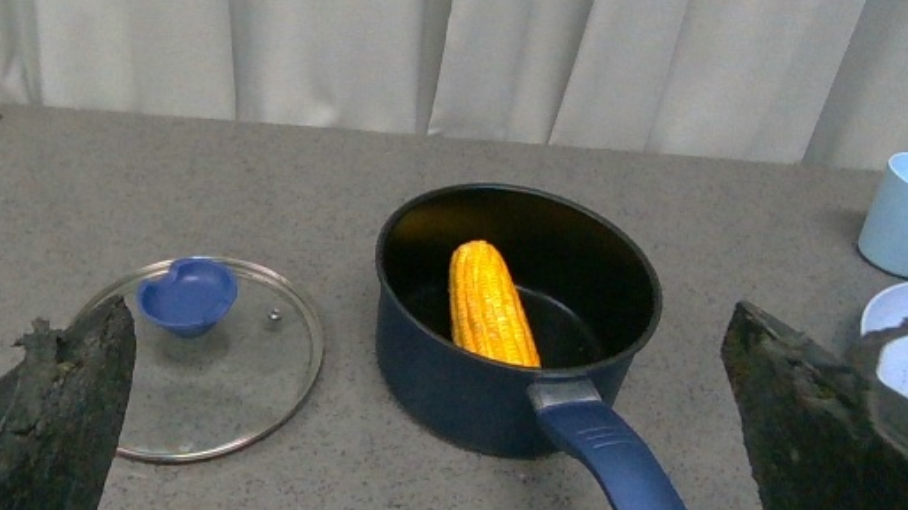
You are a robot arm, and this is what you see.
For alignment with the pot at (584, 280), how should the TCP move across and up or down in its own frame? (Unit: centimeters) Aligning the claw with the pot at (584, 280) in the gripper's frame takes 14.7 cm to the right and 22.4 cm down.
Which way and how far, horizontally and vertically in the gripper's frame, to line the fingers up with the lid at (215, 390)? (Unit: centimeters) The sideways and vertical offset from the gripper's axis to the lid at (215, 390) is 9.7 cm to the left and 25.5 cm down.
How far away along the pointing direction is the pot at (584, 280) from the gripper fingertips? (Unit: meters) Looks like 0.311 m.
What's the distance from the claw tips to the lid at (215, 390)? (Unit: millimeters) I'd put it at 364 mm.
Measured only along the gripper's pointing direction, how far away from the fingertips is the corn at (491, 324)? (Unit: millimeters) 235 mm or so.
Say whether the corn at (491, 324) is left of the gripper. No.
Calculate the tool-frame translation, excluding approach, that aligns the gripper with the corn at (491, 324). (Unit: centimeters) Move 6.7 cm to the right and 19.7 cm down.
